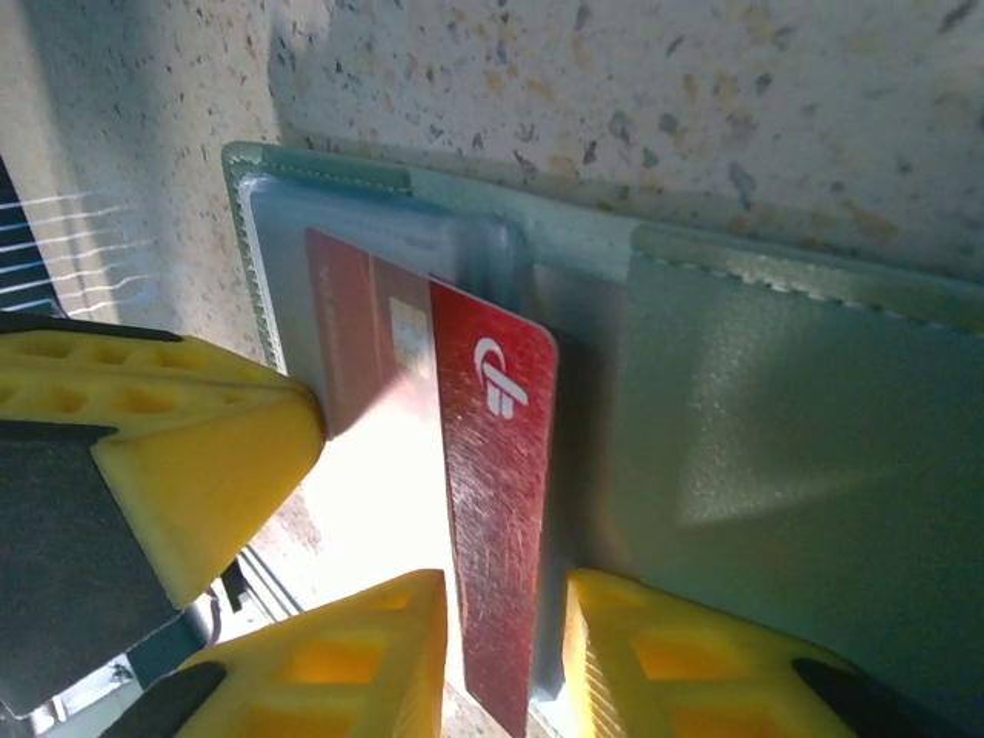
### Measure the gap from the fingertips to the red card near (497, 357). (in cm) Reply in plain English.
4.1 cm away.

